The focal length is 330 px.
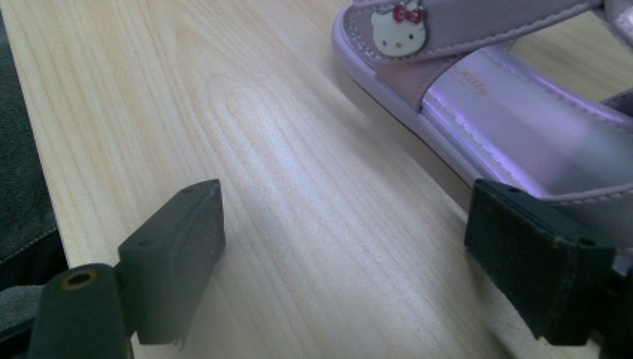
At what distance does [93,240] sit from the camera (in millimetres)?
103

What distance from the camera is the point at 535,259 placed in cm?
6.3

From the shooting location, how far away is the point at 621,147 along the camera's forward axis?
10.8 cm

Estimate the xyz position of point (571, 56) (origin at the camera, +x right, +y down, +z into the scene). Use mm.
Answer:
(114, -55, 144)

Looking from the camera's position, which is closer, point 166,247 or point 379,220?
point 166,247

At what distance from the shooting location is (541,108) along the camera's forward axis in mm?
118

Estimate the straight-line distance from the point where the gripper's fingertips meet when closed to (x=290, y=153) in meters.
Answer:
0.025

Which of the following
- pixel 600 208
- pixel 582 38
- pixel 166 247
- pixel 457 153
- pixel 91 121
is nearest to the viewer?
pixel 166 247

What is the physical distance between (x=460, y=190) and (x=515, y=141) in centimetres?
2.6

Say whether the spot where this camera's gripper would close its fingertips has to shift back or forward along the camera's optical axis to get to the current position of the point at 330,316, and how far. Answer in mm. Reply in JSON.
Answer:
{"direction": "back", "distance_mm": 20}

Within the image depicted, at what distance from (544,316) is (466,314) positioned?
32 millimetres

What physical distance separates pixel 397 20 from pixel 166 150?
9.1cm

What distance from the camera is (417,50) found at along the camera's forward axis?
8.9 centimetres

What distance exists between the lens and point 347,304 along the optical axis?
94 millimetres

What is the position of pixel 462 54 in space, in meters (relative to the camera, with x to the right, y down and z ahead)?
(0.038, -0.032, 0.084)

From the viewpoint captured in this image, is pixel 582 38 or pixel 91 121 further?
pixel 582 38

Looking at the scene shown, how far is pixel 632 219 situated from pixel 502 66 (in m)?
0.075

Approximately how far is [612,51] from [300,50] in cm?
14.0

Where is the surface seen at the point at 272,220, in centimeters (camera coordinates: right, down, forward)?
(-1.4, 1.4, 10.7)

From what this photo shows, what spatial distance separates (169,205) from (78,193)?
0.060 metres

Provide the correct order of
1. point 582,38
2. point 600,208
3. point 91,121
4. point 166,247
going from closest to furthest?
point 166,247 < point 600,208 < point 91,121 < point 582,38

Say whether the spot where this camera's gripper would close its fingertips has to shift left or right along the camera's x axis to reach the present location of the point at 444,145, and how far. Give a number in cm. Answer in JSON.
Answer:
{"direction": "right", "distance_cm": 3.4}

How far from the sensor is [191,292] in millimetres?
72

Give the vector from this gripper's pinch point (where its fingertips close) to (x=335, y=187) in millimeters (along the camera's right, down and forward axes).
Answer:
(-2, -4, 0)

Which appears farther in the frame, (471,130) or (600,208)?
(471,130)

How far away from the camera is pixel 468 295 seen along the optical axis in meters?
0.095

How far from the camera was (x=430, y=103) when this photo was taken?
11.0cm
